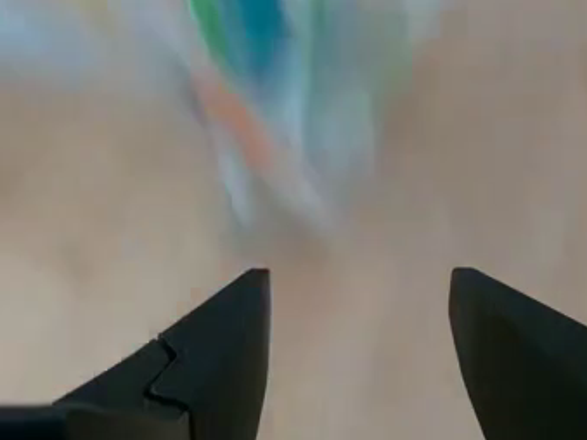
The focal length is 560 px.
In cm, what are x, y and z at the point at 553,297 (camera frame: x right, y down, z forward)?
(12.5, 3.7, 26.8)

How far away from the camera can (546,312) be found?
85 mm

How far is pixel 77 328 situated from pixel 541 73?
28.8 cm

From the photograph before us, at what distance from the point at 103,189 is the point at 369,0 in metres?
0.197

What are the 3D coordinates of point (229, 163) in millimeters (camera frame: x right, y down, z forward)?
(-32, -29, 286)

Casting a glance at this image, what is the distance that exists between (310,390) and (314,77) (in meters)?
0.169

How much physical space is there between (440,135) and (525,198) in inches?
2.17

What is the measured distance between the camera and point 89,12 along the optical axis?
12.62 inches

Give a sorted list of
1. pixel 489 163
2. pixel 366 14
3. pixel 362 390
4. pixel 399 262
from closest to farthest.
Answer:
pixel 362 390
pixel 399 262
pixel 489 163
pixel 366 14

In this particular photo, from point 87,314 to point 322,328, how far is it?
0.104m

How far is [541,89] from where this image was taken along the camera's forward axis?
32.2cm

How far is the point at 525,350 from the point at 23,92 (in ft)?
0.959

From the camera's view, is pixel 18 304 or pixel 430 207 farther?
pixel 430 207

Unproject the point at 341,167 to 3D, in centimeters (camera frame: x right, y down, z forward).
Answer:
(2.5, -2.8, 29.0)

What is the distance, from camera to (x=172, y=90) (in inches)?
11.89

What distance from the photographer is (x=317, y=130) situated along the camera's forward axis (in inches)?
11.73

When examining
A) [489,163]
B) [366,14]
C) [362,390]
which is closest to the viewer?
[362,390]

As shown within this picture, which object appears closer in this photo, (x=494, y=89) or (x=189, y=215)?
(x=189, y=215)

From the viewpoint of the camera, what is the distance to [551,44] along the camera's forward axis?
0.338m

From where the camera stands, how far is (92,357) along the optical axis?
24.2cm

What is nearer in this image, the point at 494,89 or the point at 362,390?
the point at 362,390

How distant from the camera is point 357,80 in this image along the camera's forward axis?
1.030ft

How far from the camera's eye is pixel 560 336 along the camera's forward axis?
0.076m
